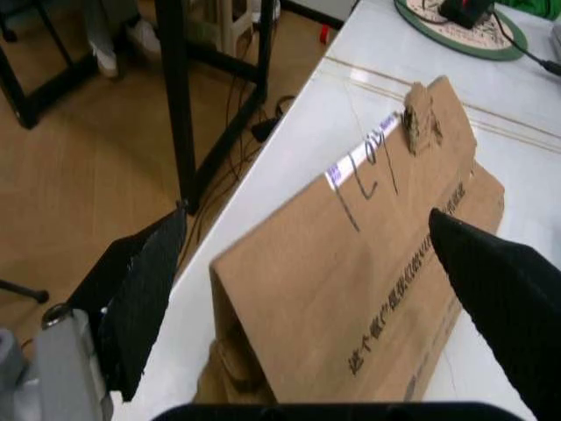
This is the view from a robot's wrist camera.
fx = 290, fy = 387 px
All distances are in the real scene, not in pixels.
* **point (452, 164) to point (420, 286) dist:** 7.7 centimeters
* **depth of the box at (368, 281):** 13.3 centimeters
* **viewer distance to point (469, 96):** 34.0 centimeters
* **estimated depth of point (252, 23):** 198.2 centimeters
* **range to point (368, 326):** 12.8 centimeters
* **point (452, 164) distance from lens:** 18.7 centimeters
